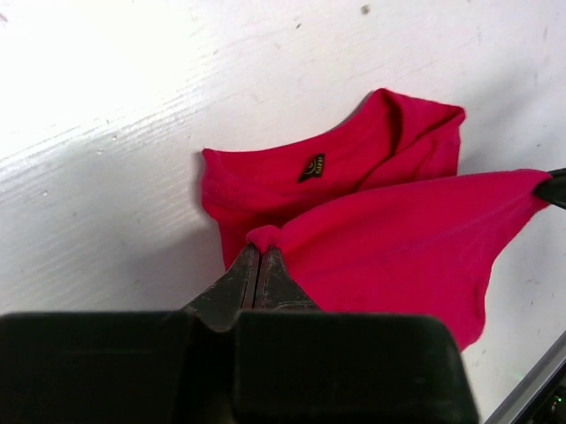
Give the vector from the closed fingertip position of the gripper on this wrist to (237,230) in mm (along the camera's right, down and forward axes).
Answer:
(-17, -8, 53)

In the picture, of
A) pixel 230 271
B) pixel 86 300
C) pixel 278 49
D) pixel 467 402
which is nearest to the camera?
pixel 467 402

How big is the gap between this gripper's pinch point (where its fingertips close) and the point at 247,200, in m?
0.06

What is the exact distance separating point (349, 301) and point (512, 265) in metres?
0.26

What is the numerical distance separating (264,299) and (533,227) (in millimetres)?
427

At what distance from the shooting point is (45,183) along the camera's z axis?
0.16m

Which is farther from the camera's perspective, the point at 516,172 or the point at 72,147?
the point at 516,172

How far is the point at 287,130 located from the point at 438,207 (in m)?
0.11

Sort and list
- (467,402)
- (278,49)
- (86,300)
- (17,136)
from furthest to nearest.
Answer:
1. (278,49)
2. (86,300)
3. (17,136)
4. (467,402)

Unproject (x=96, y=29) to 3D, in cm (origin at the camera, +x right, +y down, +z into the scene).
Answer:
(-8.3, -8.6, 15.9)

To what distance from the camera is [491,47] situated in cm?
30.1

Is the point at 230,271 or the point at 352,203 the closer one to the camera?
the point at 230,271

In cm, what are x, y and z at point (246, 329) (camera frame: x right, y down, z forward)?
(-0.3, 1.1, 3.5)

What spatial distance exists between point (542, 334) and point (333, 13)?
491mm

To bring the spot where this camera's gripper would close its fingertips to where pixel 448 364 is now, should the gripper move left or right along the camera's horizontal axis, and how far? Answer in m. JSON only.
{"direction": "right", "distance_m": 0.021}

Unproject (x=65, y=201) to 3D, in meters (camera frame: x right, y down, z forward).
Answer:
(-0.102, -0.007, 0.166)

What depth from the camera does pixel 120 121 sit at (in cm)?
17.1

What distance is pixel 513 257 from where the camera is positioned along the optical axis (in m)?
0.38

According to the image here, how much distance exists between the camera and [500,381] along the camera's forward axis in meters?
0.42

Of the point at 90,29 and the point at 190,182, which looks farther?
the point at 190,182

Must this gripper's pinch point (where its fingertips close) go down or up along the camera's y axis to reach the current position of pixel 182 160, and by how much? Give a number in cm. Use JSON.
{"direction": "up", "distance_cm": 4.7}

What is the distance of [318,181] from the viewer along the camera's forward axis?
23.0 cm

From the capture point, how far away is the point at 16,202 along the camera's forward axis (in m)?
0.16

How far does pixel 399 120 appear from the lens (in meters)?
0.26

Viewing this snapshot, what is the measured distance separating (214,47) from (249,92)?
30mm

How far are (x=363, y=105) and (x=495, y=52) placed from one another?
6.37 inches

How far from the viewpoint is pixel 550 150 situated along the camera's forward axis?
0.38 m
